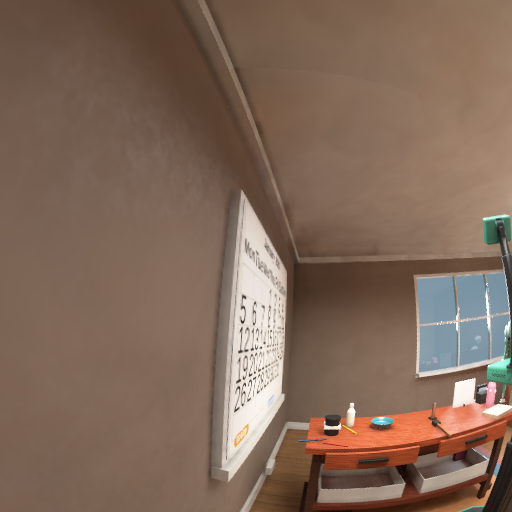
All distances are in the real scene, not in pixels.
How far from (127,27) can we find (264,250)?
4.384 feet

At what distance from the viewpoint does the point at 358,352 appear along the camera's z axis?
3000 millimetres

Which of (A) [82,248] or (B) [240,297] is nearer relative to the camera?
(A) [82,248]

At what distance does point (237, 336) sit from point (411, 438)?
127.3cm

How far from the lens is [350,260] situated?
11.313ft

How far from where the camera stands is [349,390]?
2849mm

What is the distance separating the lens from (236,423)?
898 mm

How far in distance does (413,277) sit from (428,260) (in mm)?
409

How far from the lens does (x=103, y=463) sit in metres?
0.297

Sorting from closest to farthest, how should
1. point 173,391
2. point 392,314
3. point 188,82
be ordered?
point 173,391 → point 188,82 → point 392,314

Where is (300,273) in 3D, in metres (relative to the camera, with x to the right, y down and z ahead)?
(0.679, 0.267, 3.604)

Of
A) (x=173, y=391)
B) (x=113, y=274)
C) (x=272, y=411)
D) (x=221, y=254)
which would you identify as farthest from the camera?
(x=272, y=411)

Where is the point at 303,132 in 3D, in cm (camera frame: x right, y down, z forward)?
(29.7, -77.2, 134.2)

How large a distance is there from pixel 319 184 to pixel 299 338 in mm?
2290

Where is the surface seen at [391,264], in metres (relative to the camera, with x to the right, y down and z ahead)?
(2.071, 0.130, 3.259)

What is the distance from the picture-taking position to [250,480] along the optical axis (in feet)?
3.993

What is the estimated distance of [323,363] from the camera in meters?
3.084

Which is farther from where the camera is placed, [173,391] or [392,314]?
[392,314]

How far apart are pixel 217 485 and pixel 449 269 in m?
4.028

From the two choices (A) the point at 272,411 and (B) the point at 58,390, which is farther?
(A) the point at 272,411

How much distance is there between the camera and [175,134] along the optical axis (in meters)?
0.655

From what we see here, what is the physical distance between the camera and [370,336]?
3.025m

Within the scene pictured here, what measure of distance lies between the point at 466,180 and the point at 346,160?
3.845 feet
